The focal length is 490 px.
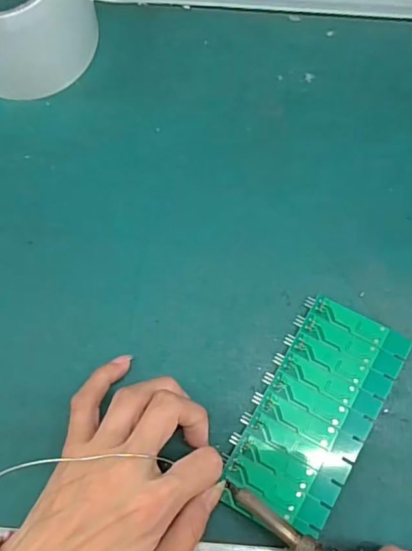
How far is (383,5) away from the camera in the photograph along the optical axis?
390mm

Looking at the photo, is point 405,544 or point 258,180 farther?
point 258,180

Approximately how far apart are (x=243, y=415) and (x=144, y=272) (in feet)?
0.360

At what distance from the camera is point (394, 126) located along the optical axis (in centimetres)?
36.1

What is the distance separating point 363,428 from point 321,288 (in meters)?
0.090

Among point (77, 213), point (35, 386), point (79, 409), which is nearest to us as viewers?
point (79, 409)

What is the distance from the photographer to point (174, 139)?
34.6 centimetres

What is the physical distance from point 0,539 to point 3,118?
27.6 cm

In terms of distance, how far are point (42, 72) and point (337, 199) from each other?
0.221 metres

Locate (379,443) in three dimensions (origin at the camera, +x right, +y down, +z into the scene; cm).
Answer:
(10.5, 10.2, 29.1)

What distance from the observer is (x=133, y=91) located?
14.11 inches

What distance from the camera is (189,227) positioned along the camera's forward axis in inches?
12.84

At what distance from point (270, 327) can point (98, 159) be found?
163 millimetres

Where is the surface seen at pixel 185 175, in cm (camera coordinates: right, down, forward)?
(-1.4, -6.6, 33.7)

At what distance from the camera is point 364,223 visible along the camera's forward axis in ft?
1.101

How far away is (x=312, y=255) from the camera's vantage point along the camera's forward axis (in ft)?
1.069

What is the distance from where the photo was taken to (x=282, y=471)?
0.274 meters

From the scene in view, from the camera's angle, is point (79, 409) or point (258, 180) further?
point (258, 180)

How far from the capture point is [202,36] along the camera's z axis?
0.375m

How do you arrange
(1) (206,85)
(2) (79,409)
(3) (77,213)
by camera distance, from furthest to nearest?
(1) (206,85)
(3) (77,213)
(2) (79,409)

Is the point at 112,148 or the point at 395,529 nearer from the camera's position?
the point at 395,529

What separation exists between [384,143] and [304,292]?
0.124 meters

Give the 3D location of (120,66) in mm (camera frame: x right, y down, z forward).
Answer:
(-61, -146, 364)
